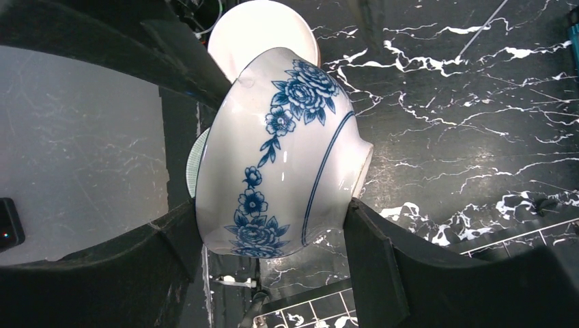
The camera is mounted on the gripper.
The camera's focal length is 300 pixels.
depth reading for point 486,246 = 36.9 centimeters
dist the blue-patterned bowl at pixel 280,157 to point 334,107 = 3.5 centimeters
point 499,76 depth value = 36.4 centimeters
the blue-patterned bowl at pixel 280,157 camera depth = 11.7 centimeters
